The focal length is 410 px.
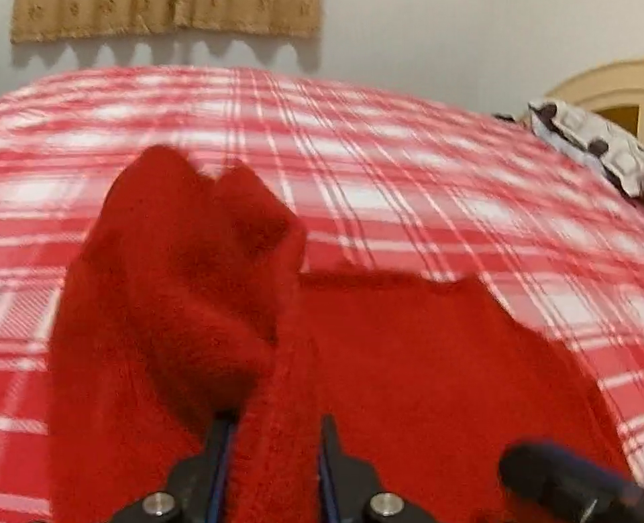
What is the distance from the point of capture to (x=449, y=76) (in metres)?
2.006

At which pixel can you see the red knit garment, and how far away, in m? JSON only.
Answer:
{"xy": [453, 373], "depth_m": 0.215}

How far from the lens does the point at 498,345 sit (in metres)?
0.241

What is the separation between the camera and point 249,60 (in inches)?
71.58

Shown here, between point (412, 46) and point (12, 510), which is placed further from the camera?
point (412, 46)

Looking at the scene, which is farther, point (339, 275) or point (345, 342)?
point (339, 275)

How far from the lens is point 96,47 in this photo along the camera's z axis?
1.582m

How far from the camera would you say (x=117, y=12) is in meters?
1.472

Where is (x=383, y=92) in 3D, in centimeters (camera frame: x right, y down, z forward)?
(19.6, -52.1, 117.4)

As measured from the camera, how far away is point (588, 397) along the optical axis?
0.201 meters

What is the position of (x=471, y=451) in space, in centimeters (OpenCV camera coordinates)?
(7.4, 8.7, 17.1)

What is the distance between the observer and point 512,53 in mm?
1730

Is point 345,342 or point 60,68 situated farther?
point 60,68

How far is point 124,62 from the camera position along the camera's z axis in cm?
166.9

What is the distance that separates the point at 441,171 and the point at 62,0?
1921 mm

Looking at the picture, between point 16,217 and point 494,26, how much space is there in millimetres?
2350

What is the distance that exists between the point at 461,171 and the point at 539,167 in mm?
350

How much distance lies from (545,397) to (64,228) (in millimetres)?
354
